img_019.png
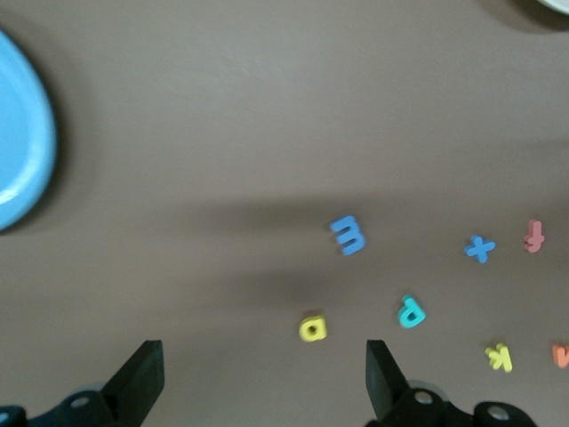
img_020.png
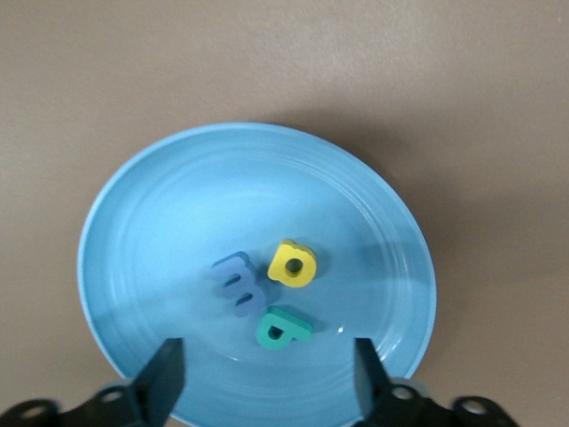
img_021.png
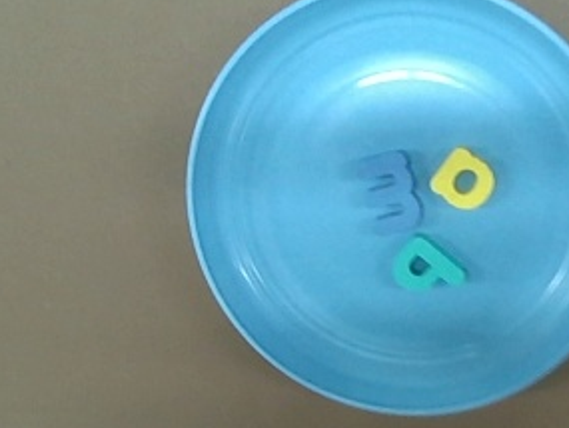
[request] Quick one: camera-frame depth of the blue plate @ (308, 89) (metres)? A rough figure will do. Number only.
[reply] 0.35
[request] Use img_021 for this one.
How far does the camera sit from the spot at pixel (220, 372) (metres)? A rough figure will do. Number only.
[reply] 0.41
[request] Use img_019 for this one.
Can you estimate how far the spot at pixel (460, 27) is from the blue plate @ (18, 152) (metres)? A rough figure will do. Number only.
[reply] 0.40
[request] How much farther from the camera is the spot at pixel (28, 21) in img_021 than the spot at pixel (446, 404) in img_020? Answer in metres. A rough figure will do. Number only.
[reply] 0.15
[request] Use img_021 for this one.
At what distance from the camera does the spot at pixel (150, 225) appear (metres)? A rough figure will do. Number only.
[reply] 0.40
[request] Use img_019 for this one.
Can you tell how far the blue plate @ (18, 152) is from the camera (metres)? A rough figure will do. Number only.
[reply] 0.30
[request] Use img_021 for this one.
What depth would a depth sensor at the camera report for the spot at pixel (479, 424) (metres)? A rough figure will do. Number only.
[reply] 0.38
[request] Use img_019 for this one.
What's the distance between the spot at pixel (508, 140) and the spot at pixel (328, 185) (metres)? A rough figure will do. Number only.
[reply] 0.18
